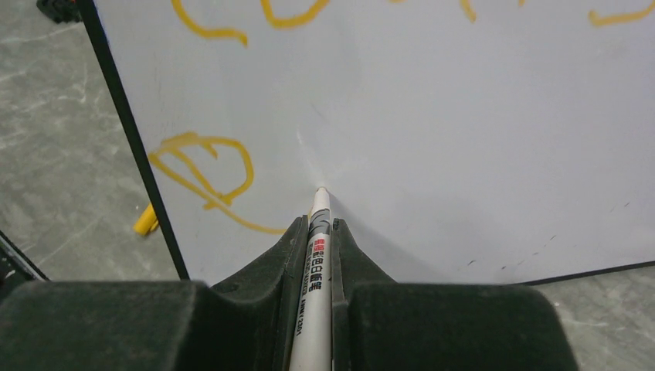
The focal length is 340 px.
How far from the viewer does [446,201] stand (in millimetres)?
217

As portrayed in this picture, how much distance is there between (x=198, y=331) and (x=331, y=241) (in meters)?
0.080

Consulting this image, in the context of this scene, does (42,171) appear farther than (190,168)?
Yes

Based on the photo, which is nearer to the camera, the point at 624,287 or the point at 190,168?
the point at 190,168

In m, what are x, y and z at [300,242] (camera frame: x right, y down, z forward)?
(-0.012, 0.020, 0.116)

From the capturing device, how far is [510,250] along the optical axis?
249 millimetres

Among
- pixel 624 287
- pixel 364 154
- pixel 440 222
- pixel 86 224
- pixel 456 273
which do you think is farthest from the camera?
pixel 624 287

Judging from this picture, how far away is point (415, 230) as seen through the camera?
225 millimetres

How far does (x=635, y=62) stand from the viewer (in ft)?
0.617

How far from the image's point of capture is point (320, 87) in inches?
6.26

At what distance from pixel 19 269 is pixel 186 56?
9.82 inches

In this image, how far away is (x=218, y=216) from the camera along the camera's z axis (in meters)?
0.187

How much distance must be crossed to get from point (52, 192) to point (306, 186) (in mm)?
243

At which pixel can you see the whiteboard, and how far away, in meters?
(463, 115), 0.184 meters

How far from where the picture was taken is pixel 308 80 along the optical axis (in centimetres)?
15.6

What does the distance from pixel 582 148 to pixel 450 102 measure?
0.106 meters

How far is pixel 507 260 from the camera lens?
253 mm

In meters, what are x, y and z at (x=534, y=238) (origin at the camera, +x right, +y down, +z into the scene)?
(0.147, 0.040, 0.244)

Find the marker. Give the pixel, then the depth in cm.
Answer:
[317,258], 11.5 cm
